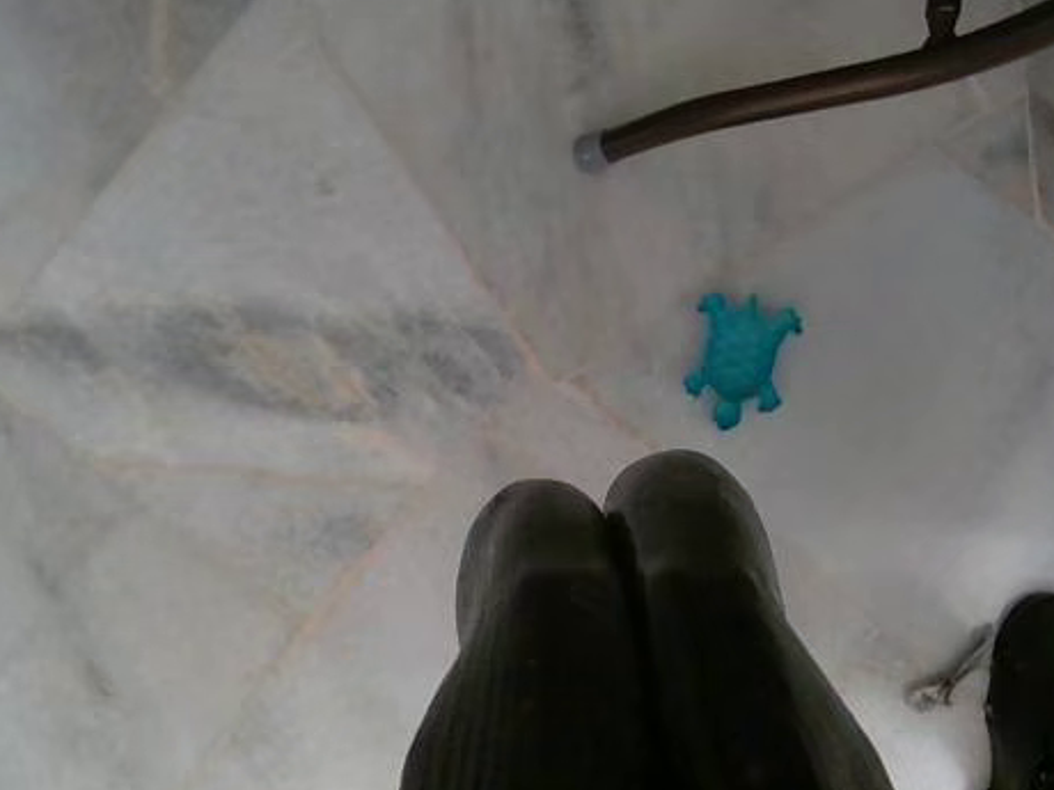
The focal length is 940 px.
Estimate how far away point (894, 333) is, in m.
0.639
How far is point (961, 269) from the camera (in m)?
0.640
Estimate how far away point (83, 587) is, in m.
0.672
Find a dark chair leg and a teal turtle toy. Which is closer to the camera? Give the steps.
Dark chair leg: pixel (901, 76), depth: about 50.1 cm
Teal turtle toy: pixel (741, 353), depth: about 63.1 cm
Depths: 50.1 < 63.1
Closer: dark chair leg
